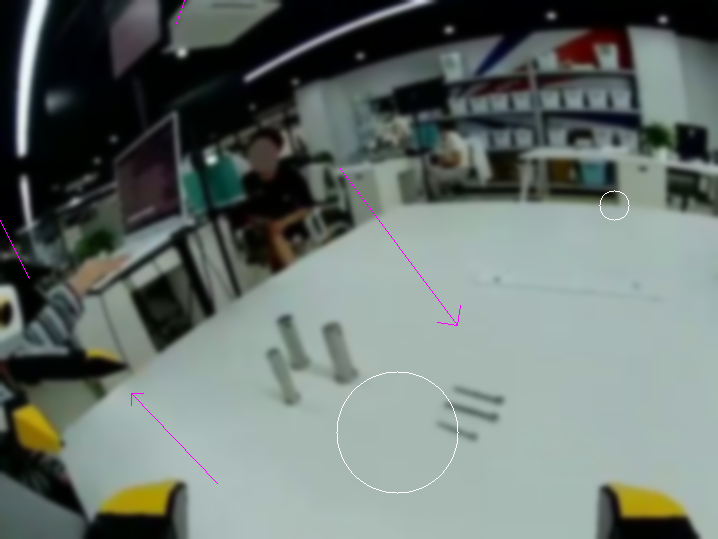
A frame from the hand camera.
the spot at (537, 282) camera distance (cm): 49.6
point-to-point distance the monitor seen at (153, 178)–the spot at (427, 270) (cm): 63.7
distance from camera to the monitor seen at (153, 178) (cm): 71.7
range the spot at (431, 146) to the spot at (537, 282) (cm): 388.3
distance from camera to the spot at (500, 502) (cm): 19.6
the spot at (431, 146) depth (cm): 403.7
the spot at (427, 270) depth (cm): 63.0
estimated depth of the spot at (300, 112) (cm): 598.7
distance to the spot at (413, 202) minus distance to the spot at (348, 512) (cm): 395.3
